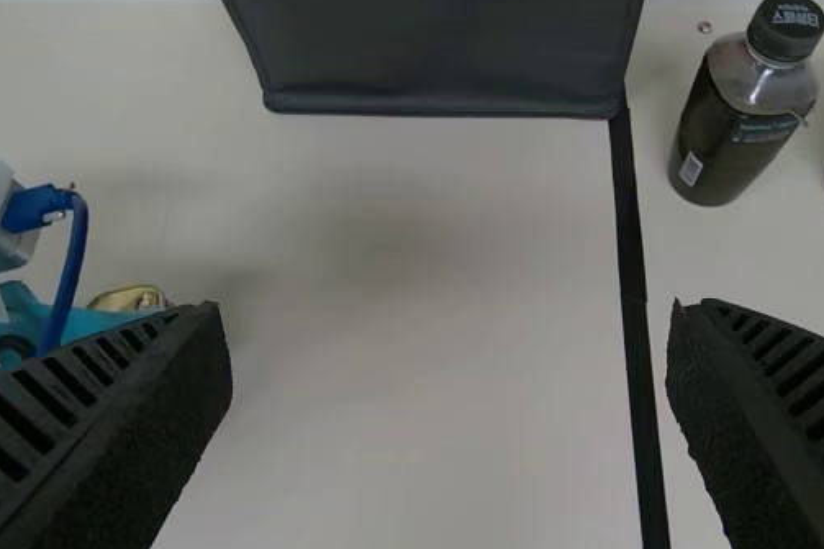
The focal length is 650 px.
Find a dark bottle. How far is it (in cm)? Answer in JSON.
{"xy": [752, 94], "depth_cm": 39.6}
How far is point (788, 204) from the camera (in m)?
0.512
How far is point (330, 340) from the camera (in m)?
0.458
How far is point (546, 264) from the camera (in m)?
0.485
